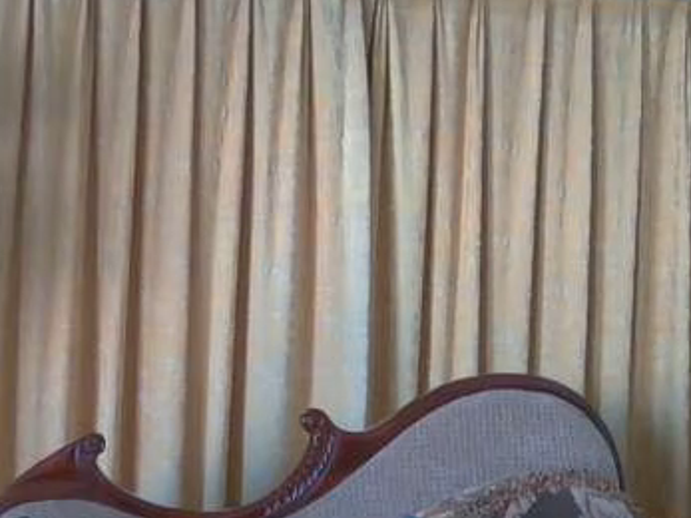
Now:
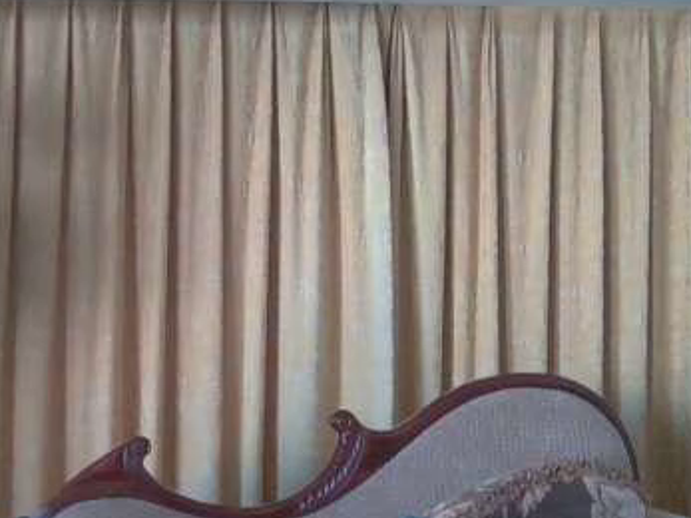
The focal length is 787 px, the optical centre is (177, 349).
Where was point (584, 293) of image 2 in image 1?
[568, 291]
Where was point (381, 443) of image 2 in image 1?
[354, 445]
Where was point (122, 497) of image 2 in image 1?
[72, 498]
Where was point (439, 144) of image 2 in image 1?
[422, 128]
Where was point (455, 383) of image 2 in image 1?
[432, 383]
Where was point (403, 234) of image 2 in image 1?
[382, 222]
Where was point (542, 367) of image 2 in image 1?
[523, 368]
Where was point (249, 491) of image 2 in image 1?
[212, 494]
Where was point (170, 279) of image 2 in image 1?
[133, 263]
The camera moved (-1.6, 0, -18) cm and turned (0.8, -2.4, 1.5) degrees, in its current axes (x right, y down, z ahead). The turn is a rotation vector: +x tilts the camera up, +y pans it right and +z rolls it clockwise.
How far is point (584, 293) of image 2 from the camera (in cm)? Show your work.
Match in image 1: (568, 291)
Lens distortion: small
Corrected for the turn = (568, 291) rotated by (-0.8, 2.4, -1.5) degrees = (608, 290)
Parallax in x = 608 - 584 = 24 px
Pixels from centre = 608 - 177 = 431 px
Depth = (focal length * move right - pixels from centre * move ahead) / parallax = (787 * (-1.6) - 431 * (-18)) / 24 = (-1259.2 - (-7758)) / 24 = 6498.8 / 24 = 270.8 cm
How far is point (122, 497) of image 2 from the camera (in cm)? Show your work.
Match in image 1: (72, 498)
Lens distortion: small
Corrected for the turn = (72, 498) rotated by (-0.8, 2.4, -1.5) degrees = (109, 511)
Parallax in y = 511 - 497 = 14 px
Pixels from centre = 511 - 349 = 162 px
Depth = (focal length * move down - pixels from centre * move ahead) / parallax = (787 * 0 - 162 * (-18)) / 14 = (0 - (-2916)) / 14 = 2916 / 14 = 208.3 cm
